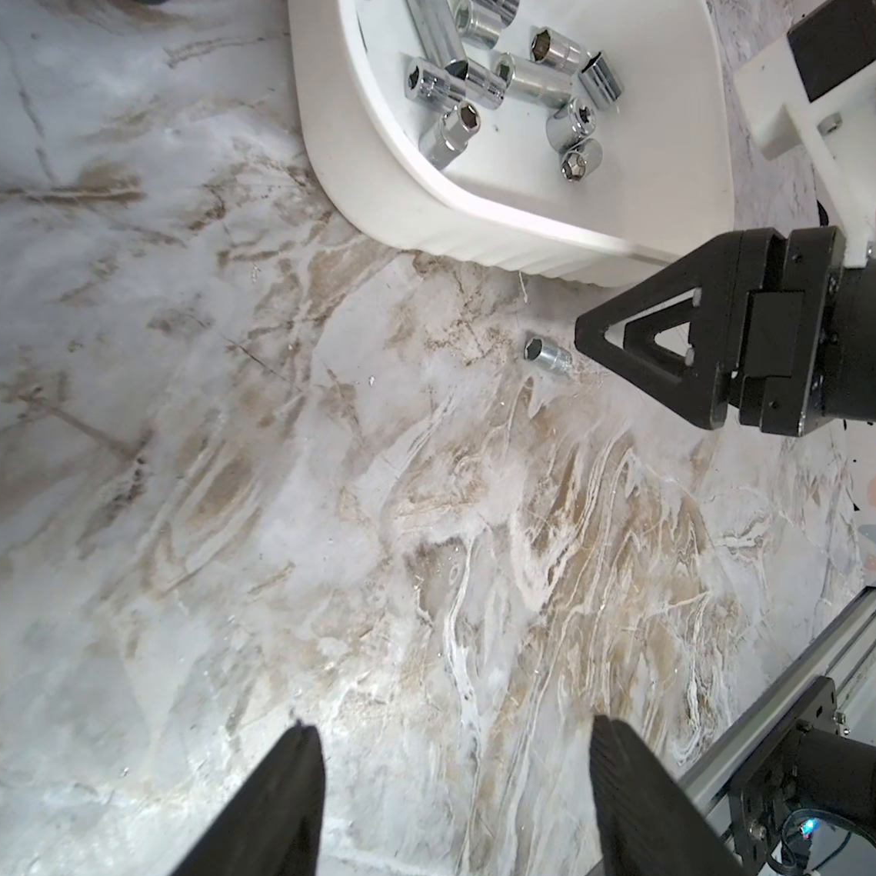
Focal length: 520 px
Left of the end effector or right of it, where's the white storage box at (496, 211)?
right
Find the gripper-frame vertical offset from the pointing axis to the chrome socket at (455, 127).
up 11 cm
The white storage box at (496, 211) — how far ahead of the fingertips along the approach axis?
approx. 13 cm
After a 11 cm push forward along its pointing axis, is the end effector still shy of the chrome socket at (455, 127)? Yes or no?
yes
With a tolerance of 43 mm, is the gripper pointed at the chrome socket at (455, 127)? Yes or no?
no
